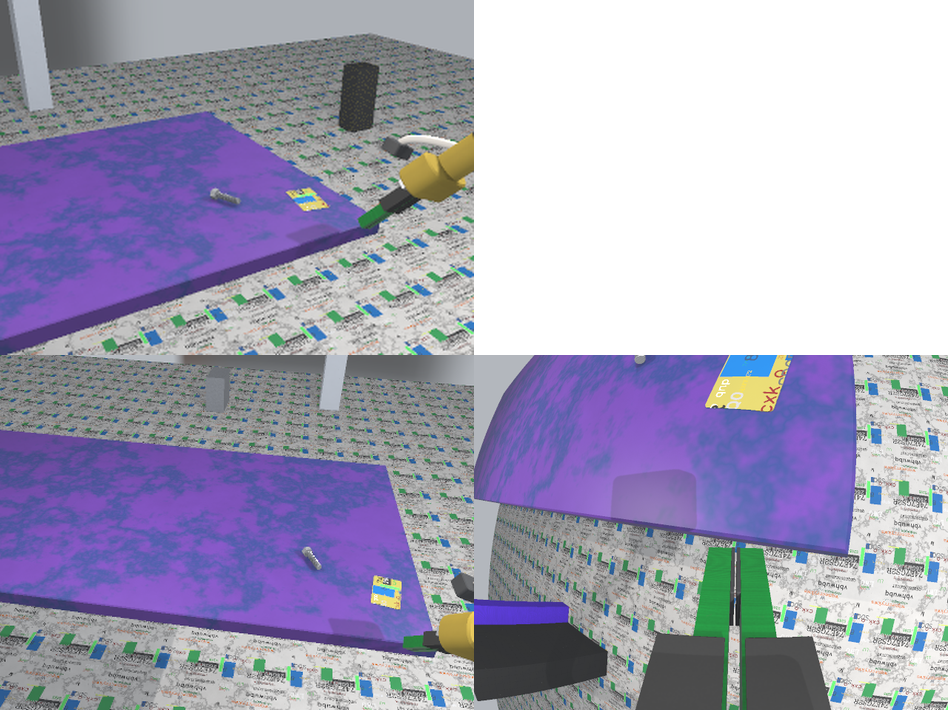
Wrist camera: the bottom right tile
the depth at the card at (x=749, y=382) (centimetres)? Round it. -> Its depth is about 16 centimetres.
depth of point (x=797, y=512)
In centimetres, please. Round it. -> It's roughly 13 centimetres from the lens.
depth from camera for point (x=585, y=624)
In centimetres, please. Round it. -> Somewhere near 149 centimetres.
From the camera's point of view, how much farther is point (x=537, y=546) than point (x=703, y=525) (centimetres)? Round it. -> Around 189 centimetres deeper.
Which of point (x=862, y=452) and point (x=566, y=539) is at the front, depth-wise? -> Closer: point (x=862, y=452)
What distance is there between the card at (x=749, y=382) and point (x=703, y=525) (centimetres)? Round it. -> Just about 10 centimetres.
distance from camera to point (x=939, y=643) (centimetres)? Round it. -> I'd say 59 centimetres.
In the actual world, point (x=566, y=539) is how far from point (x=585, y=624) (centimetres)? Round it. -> I'd say 67 centimetres.
